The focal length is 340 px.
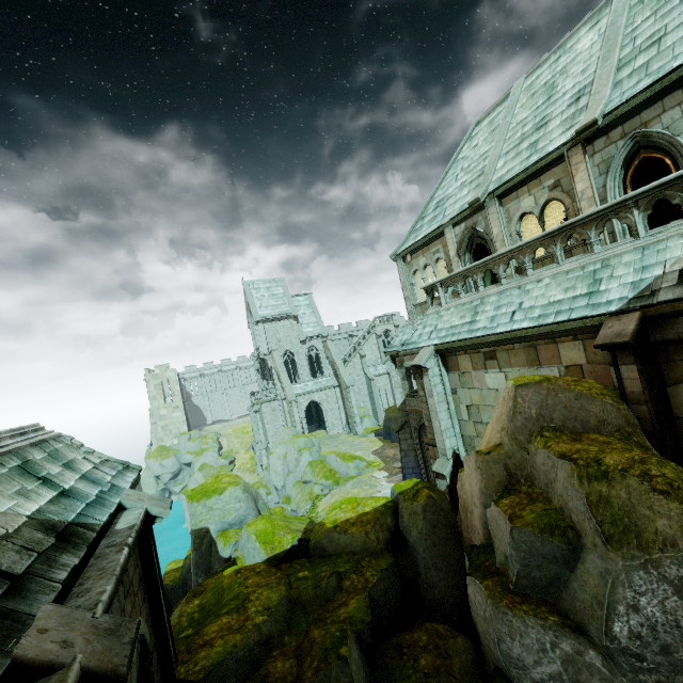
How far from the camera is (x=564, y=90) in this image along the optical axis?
12.6 meters

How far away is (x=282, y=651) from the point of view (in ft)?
23.0

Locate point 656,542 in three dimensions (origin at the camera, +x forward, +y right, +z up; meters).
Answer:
(4.91, 4.53, -2.89)

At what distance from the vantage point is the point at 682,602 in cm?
470

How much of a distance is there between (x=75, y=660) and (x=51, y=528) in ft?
6.87

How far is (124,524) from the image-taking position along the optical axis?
531cm

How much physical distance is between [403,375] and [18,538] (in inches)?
713

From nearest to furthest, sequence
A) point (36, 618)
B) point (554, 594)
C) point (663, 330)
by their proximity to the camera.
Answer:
point (36, 618) → point (554, 594) → point (663, 330)

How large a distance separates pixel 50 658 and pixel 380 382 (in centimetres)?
4465

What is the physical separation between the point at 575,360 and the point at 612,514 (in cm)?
462

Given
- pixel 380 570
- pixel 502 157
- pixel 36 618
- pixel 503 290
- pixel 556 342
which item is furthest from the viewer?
pixel 502 157

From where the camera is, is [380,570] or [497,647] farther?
[380,570]

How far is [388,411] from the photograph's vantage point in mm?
35344

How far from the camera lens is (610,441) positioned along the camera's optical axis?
21.3ft

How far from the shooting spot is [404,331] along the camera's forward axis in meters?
20.3

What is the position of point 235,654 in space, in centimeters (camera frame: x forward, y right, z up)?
(647, -201, -594)

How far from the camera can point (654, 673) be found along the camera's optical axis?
4.89 meters

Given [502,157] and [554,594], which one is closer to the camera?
[554,594]

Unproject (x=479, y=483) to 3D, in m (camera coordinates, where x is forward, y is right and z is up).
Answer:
(8.12, 3.29, -3.39)

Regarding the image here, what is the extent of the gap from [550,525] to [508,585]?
5.24ft

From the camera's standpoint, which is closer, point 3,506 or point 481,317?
point 3,506

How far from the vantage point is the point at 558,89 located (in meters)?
13.0

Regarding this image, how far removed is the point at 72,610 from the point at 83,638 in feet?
1.23
